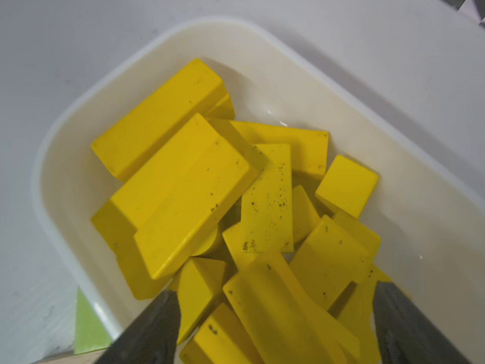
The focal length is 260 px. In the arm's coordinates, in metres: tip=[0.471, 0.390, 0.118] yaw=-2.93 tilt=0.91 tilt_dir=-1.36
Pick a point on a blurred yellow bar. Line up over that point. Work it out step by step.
Blurred yellow bar: pixel (279, 312)
Going straight down, the gripper lands at: (267, 296)
Gap right in the image: about 0.006 m
Gap up in the image: about -0.006 m
Image right, in the arm's axes = (cos(yaw), sin(yaw)) = (cos(-2.93), sin(-2.93)) = (-0.978, -0.210)
Image up, in the arm's axes = (-sin(yaw), cos(yaw)) = (0.210, -0.978)
Move = gap right * image right + gap up * image up = 0.006 * (-0.978, -0.210) + (-0.006) * (0.210, -0.978) = (-0.007, 0.005) m
Target = tip + move = (0.471, 0.390) + (-0.007, 0.005) = (0.464, 0.395) m
Length of the move = sqrt((-0.007)^2 + 0.005^2) = 0.009 m
Lined up before moving (within 0.02 m)? 0.009 < 0.02, so yes
